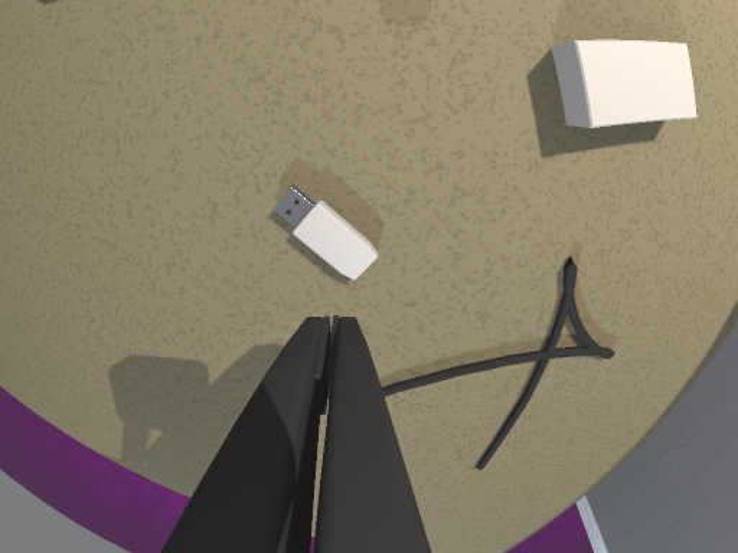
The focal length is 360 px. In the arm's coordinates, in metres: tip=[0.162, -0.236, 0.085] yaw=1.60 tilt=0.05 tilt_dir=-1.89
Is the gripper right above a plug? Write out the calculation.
Plug: pixel (326, 234)
Going straight down, the gripper lands at: (345, 272)
Gap right in the picture ≈ -0.007 m
Gap up in the picture ≈ 0.016 m
Picture right, in the arm's axes = (cos(yaw), sin(yaw)) = (cos(1.60), sin(1.60)) = (-0.029, 1.000)
Picture up, in the arm's axes = (-sin(yaw), cos(yaw)) = (-1.000, -0.029)
Move = gap right × picture right + gap up × picture up = -0.007 × (-0.029, 1.000) + 0.016 × (-1.000, -0.029) = (-0.016, -0.007) m
Goal = tip + move = (0.162, -0.236) + (-0.016, -0.007) = (0.146, -0.243) m
Length of the move = √((-0.016)² + (-0.007)²) = 0.017 m
Lined up (within 0.02 m)? 0.017 < 0.02, so yes
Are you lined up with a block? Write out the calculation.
Block: pixel (624, 82)
Going straight down, the gripper lands at: (345, 272)
Gap right in the picture ≈ 0.104 m
Gap up in the picture ≈ 0.084 m
Picture right, in the arm's axes = (cos(yaw), sin(yaw)) = (cos(1.60), sin(1.60)) = (-0.029, 1.000)
Picture up, in the arm's axes = (-sin(yaw), cos(yaw)) = (-1.000, -0.029)
Move = gap right × picture right + gap up × picture up = 0.104 × (-0.029, 1.000) + 0.084 × (-1.000, -0.029) = (-0.087, 0.102) m
Goal = tip + move = (0.162, -0.236) + (-0.087, 0.102) = (0.075, -0.134) m
Length of the move = √((-0.087)² + 0.102²) = 0.134 m
Lined up (within 0.02 m)? 0.134 ≥ 0.02, so no
